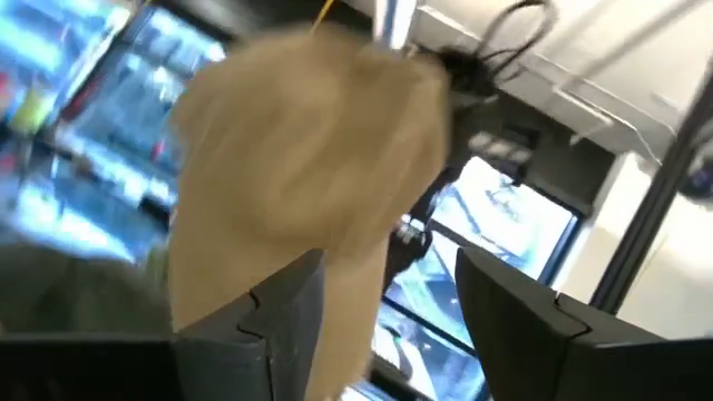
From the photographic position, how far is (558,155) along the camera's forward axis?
10.125 feet

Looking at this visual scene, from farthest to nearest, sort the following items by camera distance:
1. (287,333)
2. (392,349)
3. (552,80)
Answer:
(552,80) > (392,349) > (287,333)

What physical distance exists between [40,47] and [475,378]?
4.598m

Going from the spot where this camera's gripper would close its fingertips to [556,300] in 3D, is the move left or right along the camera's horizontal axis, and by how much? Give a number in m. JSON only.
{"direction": "right", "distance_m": 0.029}

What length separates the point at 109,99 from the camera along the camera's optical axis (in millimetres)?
3059

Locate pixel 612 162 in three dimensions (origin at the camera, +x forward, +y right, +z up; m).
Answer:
(3.041, 2.147, 0.360)

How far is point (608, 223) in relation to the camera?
2946 millimetres

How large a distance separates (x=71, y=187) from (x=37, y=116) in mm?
624

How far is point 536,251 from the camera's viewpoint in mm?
3142

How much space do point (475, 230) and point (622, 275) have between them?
105.93 inches

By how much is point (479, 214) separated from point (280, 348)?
340.0cm

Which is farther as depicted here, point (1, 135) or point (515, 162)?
point (1, 135)

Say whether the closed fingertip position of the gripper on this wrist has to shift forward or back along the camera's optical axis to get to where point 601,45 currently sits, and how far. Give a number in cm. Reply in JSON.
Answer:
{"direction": "forward", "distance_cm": 218.2}

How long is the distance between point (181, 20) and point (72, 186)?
1690 mm

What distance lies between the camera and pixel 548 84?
271.2cm

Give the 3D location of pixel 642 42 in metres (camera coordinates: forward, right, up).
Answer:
(2.180, 1.725, 0.987)

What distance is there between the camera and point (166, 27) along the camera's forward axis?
3.100m

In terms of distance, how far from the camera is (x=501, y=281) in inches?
3.19

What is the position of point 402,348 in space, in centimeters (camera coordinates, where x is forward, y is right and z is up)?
(138.4, 16.5, -55.3)

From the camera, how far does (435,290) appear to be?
3.412 metres

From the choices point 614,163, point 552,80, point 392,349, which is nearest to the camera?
point 392,349

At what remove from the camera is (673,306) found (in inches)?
104.20

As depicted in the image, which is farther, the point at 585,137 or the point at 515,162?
the point at 585,137

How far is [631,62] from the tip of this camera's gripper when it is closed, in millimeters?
2978

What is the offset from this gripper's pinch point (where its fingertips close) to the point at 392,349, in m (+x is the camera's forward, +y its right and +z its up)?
(1.142, 0.104, -0.485)

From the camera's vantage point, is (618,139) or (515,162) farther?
(618,139)

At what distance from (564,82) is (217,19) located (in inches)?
110.39
